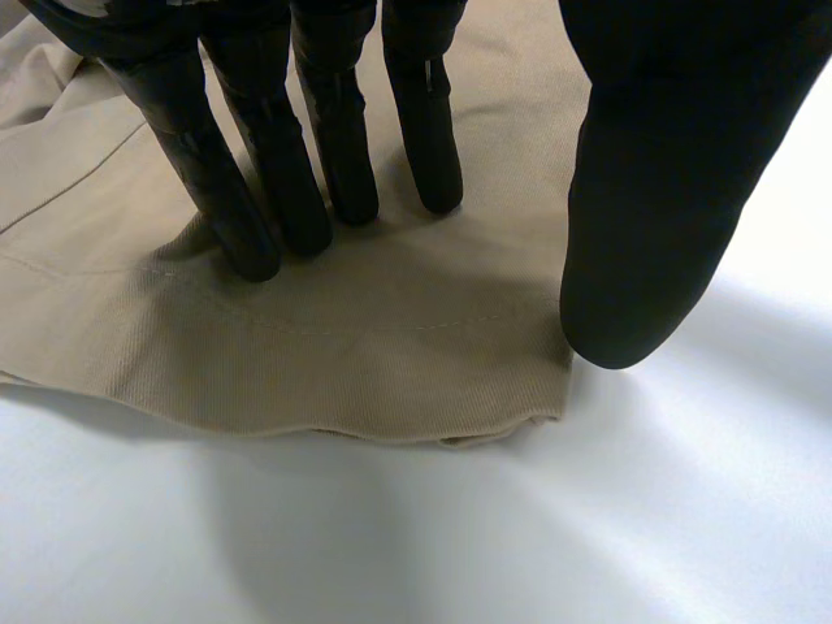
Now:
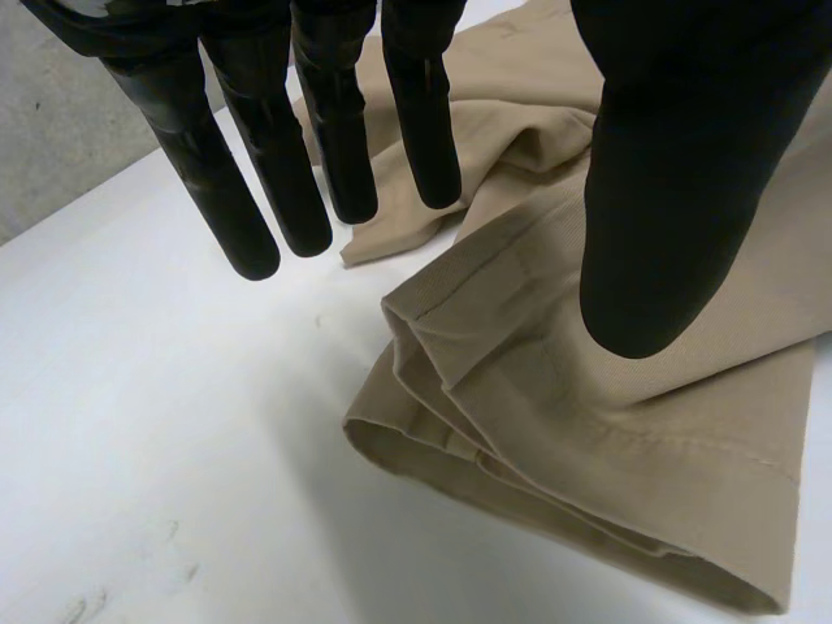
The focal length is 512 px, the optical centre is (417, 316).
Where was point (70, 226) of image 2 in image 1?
out of view
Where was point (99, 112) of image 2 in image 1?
out of view
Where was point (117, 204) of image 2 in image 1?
out of view
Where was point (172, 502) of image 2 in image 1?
out of view
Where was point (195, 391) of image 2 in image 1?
out of view
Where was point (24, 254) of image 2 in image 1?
out of view
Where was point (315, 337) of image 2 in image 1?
out of view
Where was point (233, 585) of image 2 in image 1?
out of view
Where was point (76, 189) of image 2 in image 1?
out of view
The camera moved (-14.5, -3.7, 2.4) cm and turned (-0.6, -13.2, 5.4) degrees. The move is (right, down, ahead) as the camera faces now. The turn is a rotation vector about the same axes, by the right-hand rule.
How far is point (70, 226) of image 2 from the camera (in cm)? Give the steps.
In image 1: out of view, so can't triangulate
Estimated depth: about 53.3 cm
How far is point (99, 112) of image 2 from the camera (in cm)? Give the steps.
In image 1: out of view, so can't triangulate
Estimated depth: about 59.8 cm
